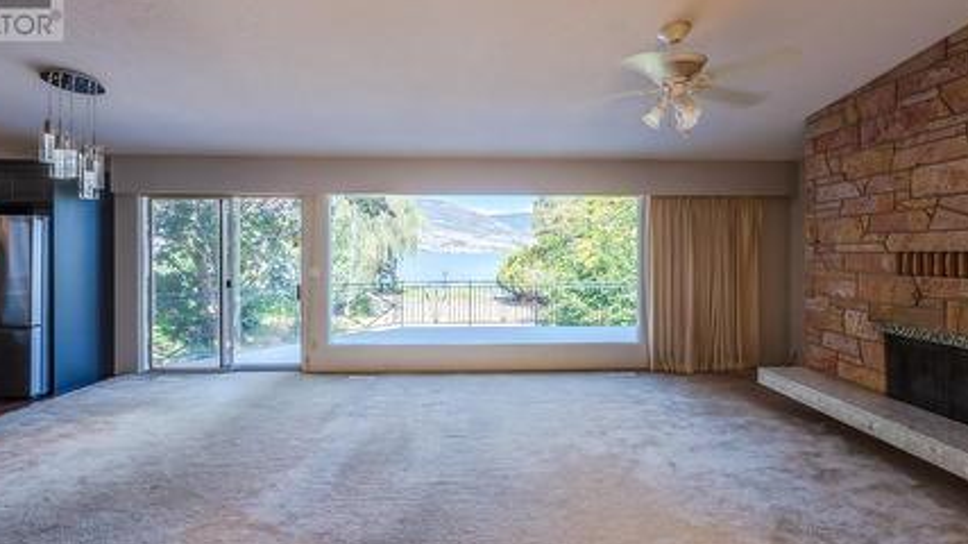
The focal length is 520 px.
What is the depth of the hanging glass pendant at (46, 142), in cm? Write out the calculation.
Opposite edges: (49, 119), (47, 165)
Actual size: about 25.7 cm
Apparent size = sqrt((49 - 47)^2 + (165 - 119)^2) = 46 px
Depth = focal length * actual size / apparent size = 520 * 25.7 / 46 = 290.5 cm
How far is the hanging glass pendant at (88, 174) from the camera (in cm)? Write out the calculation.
Opposite edges: (88, 148), (88, 200)
Actual size: about 31.8 cm
Apparent size = 200 - 148 = 52 px
Depth = focal length * actual size / apparent size = 520 * 31.8 / 52 = 318.0 cm
